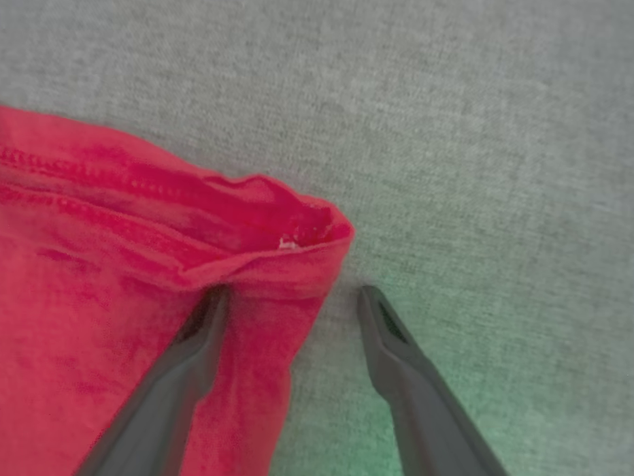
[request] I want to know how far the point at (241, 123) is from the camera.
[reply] Around 0.109 m.
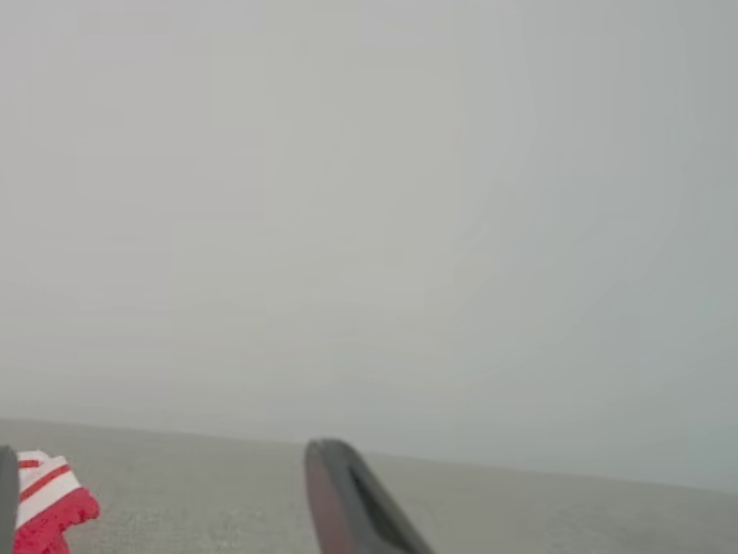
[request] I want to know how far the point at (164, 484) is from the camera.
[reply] Around 0.386 m.
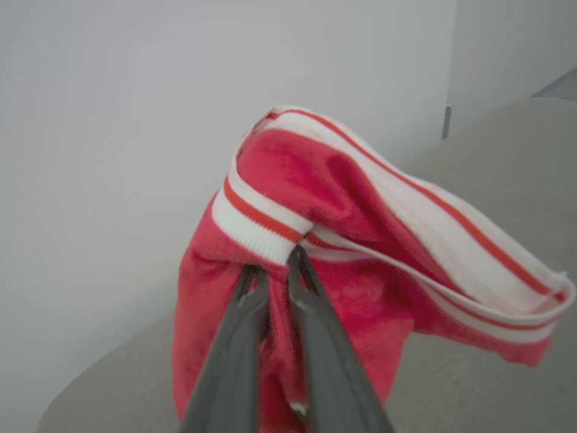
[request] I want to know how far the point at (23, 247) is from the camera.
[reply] Around 0.383 m.
